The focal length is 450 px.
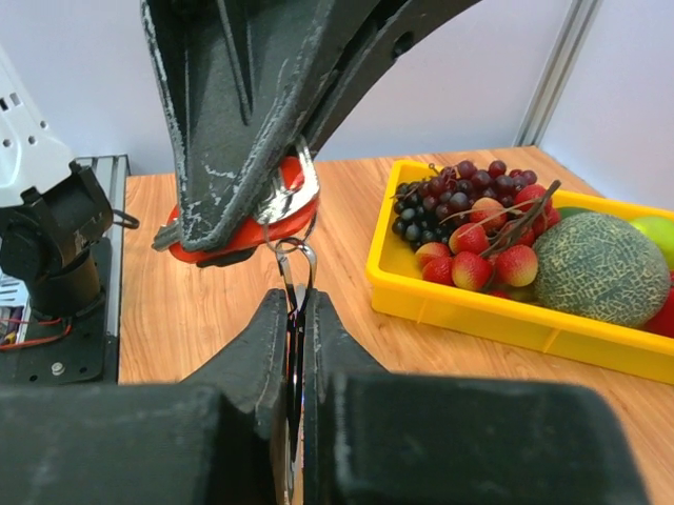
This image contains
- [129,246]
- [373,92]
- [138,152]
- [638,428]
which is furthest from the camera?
[373,92]

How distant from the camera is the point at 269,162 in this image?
4.43 inches

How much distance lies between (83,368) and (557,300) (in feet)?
1.449

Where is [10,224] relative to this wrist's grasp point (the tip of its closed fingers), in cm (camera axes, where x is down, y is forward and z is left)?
(-3.9, 18.2, 23.7)

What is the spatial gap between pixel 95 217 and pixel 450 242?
354mm

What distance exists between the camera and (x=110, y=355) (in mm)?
401

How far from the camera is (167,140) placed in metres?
0.676

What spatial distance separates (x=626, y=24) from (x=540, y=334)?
1.752ft

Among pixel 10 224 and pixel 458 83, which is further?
pixel 458 83

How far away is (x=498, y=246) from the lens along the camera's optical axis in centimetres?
47.8

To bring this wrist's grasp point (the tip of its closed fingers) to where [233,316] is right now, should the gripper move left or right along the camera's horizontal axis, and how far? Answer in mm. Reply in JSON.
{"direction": "left", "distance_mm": 88}

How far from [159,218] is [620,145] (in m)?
0.694

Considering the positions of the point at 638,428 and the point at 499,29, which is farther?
the point at 499,29

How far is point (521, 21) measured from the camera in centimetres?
73.6

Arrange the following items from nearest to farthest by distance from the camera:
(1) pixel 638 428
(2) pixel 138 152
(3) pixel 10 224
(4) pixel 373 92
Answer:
1. (3) pixel 10 224
2. (1) pixel 638 428
3. (2) pixel 138 152
4. (4) pixel 373 92

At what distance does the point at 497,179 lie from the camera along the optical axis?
0.536m

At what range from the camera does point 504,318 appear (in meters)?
0.447

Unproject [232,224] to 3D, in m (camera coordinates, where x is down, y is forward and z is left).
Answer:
(-0.007, 0.112, 0.026)

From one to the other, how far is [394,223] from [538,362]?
217 mm

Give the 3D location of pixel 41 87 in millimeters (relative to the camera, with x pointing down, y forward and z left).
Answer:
(-223, 571, 399)

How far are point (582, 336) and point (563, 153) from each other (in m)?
0.498

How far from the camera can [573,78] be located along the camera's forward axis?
792 millimetres

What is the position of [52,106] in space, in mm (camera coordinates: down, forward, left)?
(-204, 591, 397)

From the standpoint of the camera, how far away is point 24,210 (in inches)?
12.49

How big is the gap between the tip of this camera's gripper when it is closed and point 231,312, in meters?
0.329

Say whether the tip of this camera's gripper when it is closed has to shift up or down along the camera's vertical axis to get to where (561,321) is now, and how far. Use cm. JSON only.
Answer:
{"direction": "down", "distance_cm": 4.5}

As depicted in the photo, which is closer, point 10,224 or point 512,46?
point 10,224
